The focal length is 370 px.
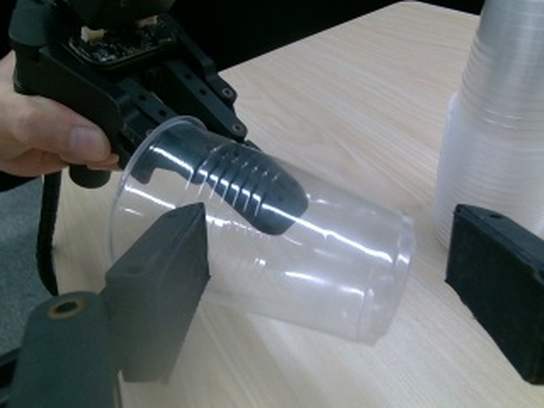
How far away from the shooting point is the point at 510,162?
178 millimetres

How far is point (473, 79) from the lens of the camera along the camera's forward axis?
7.05 inches

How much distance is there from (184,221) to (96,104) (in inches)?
3.43

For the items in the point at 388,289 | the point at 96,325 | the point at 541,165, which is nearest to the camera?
the point at 96,325

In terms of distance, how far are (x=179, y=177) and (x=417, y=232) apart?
0.625 feet

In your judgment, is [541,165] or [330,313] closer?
[330,313]

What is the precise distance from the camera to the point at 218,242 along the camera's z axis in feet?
0.415

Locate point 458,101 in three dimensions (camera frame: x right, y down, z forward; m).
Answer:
(0.102, -0.056, 0.195)

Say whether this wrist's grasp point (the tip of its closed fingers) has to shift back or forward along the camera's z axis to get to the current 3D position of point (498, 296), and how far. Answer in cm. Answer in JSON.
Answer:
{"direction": "back", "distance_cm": 3.4}

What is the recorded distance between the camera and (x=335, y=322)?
0.420ft

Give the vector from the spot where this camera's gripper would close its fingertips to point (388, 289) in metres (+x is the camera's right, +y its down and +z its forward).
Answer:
(0.023, 0.023, 0.011)

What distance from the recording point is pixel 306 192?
0.433 ft

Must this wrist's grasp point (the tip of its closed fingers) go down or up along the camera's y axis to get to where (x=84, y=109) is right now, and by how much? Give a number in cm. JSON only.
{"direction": "up", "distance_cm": 4.3}

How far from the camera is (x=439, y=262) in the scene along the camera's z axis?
0.782ft

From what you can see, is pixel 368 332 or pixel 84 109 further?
pixel 84 109

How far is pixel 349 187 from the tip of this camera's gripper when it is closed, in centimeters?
20.1

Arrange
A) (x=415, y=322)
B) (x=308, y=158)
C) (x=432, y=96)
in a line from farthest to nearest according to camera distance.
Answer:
(x=432, y=96) → (x=308, y=158) → (x=415, y=322)

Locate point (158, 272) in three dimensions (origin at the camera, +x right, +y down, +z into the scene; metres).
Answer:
(-0.021, 0.013, 0.069)

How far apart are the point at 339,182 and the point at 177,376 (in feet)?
0.615

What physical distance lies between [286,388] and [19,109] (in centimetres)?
18.2

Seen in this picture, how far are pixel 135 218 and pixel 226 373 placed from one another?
0.128 meters

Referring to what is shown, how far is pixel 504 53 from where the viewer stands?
0.522 feet

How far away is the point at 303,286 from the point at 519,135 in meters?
0.131

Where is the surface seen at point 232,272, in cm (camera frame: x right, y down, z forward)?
(-1.3, 2.4, 12.8)

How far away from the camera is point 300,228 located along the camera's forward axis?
12.5 cm

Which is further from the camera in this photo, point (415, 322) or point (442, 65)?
point (442, 65)

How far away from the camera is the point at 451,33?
1.582ft
